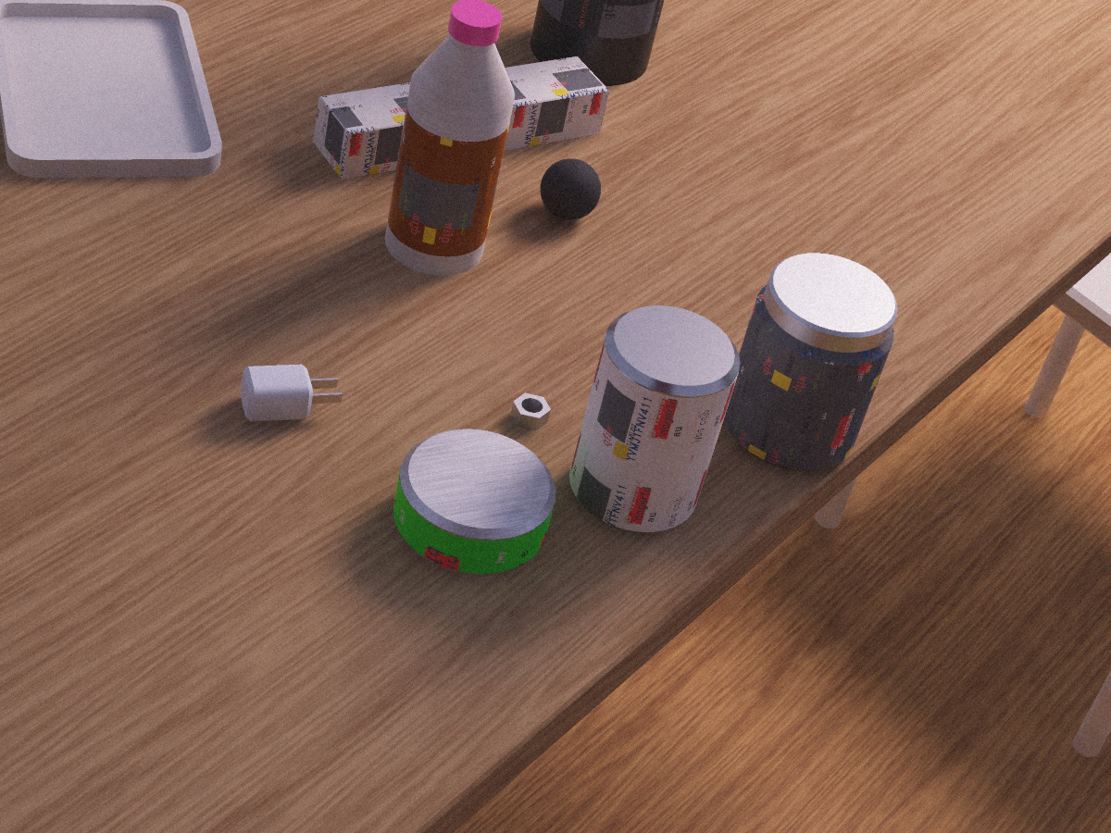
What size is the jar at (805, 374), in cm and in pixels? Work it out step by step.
Real size ≈ 12.6 cm
Endpoints: (776, 464), (845, 258)
Apparent size = √((845 − 776)² + (464 − 258)²) = 217 px
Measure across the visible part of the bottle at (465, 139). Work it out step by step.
Real size ≈ 6.1 cm
Endpoints: (403, 127), (504, 147)
Apparent size = √((504 − 403)² + (147 − 127)²) = 103 px
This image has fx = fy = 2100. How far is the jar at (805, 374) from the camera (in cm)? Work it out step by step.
Distance from the camera = focal length × real size ÷ apparent size = 2100 × 12.6 ÷ 217 = 121.9 cm
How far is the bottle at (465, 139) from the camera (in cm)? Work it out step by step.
Distance from the camera = focal length × real size ÷ apparent size = 2100 × 6.1 ÷ 103 = 124.4 cm
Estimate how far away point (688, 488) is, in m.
1.153
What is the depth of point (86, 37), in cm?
142.9
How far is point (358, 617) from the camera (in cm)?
108.4
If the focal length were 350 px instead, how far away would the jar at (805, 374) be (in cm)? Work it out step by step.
Distance from the camera = focal length × real size ÷ apparent size = 350 × 12.6 ÷ 217 = 20.3 cm
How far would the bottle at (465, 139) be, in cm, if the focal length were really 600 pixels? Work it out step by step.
Distance from the camera = focal length × real size ÷ apparent size = 600 × 6.1 ÷ 103 = 35.5 cm
